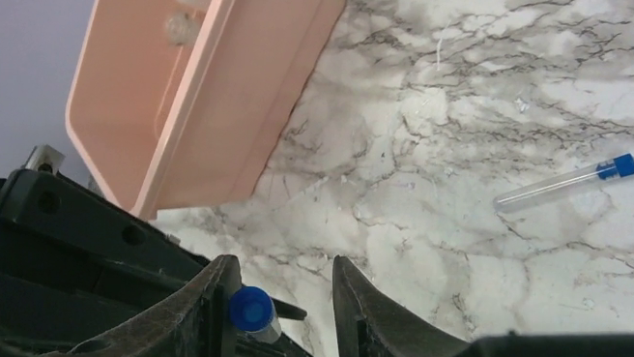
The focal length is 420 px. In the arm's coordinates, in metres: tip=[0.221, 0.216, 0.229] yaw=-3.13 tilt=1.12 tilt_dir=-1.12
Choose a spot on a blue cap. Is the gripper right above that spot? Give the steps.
Blue cap: at (251, 304)
Where the gripper would land: (486, 250)
Offset right in the image ≈ 0.013 m (measured in the arm's xy plane; from this camera angle, the point appears left of the landing spot)
Offset up in the image ≈ -0.010 m
Image right, in the arm's axes = (cos(yaw), sin(yaw)) = (cos(-3.13), sin(-3.13)) = (-1.000, -0.012)
Image up, in the arm's axes = (-sin(yaw), cos(yaw)) = (0.012, -1.000)
Move = offset right · image right + offset up · image up = 0.013 · (-1.000, -0.012) + (-0.010) · (0.012, -1.000) = (-0.013, 0.010) m
Target = tip + move = (0.221, 0.216) + (-0.013, 0.010) = (0.208, 0.226) m
Length of the move = √((-0.013)² + 0.010²) = 0.016 m
Lined up (within 0.02 m)? 0.016 < 0.02, so yes
